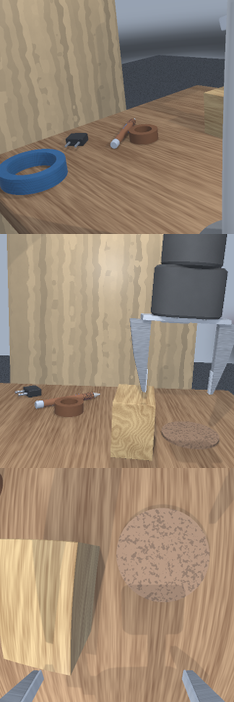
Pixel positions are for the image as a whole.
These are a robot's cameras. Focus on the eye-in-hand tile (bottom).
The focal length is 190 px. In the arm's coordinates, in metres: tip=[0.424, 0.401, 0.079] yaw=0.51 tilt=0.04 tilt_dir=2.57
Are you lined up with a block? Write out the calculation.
Block: pixel (45, 601)
Going straight down, the gripper lands at: (119, 621)
Gap right in the picture ≈ -0.038 m
Gap up in the picture ≈ 0.042 m
Picture right, in the arm's axes = (cos(yaw), sin(yaw)) = (cos(0.51), sin(0.51)) = (0.873, 0.488)
Picture up, in the arm's axes = (-sin(yaw), cos(yaw)) = (-0.488, 0.873)
Move = gap right * picture right + gap up * picture up = -0.038 * (0.873, 0.488) + 0.042 * (-0.488, 0.873) = (-0.054, 0.018) m
Goal = tip + move = (0.424, 0.401) + (-0.054, 0.018) = (0.370, 0.419) m
Length of the move = sqrt((-0.054)^2 + 0.018^2) = 0.057 m
Lined up (within 0.02 m)? 0.057 >= 0.02, so no
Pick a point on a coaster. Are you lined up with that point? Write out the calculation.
Coaster: pixel (162, 554)
Going straight down, the gripper lands at: (119, 621)
Gap right in the picture ≈ 0.042 m
Gap up in the picture ≈ 0.065 m
Picture right, in the arm's axes = (cos(yaw), sin(yaw)) = (cos(0.51), sin(0.51)) = (0.873, 0.488)
Picture up, in the arm's axes = (-sin(yaw), cos(yaw)) = (-0.488, 0.873)
Move = gap right * picture right + gap up * picture up = 0.042 * (0.873, 0.488) + 0.065 * (-0.488, 0.873) = (0.005, 0.077) m
Goal = tip + move = (0.424, 0.401) + (0.005, 0.077) = (0.429, 0.478) m
Length of the move = sqrt(0.005^2 + 0.077^2) = 0.077 m
Lined up (within 0.02 m)? 0.077 >= 0.02, so no
